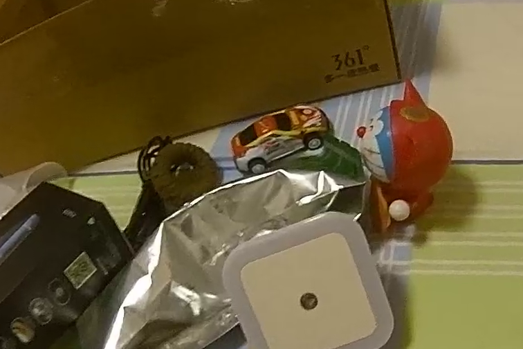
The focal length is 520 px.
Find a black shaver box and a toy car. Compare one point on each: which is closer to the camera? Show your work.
Black shaver box: at (36, 270), depth: about 24.0 cm
Toy car: at (293, 129), depth: about 31.6 cm
Comparison: 24.0 < 31.6
Closer to the camera: black shaver box
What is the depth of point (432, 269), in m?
0.26
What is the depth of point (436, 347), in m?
0.23
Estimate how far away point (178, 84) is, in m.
0.32
